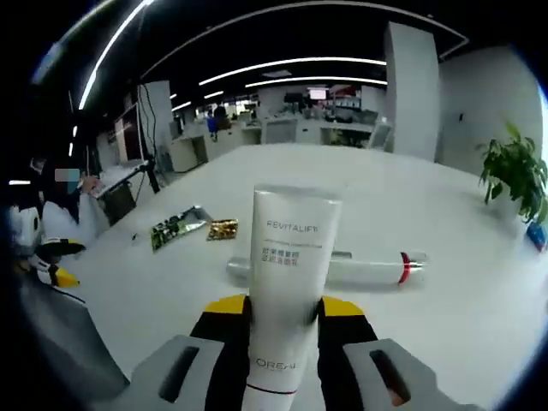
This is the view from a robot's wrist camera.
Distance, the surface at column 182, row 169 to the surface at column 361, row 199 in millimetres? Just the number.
4086

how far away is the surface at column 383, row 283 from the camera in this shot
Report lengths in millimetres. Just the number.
220

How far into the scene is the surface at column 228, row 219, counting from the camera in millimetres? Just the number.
399

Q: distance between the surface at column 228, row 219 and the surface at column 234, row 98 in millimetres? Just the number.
5951

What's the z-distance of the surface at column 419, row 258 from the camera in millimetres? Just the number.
210

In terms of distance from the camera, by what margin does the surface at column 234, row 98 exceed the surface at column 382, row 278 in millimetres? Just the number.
4586

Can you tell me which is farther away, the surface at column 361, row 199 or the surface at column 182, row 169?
surface at column 182, row 169

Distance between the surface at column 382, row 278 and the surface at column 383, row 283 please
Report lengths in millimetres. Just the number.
20

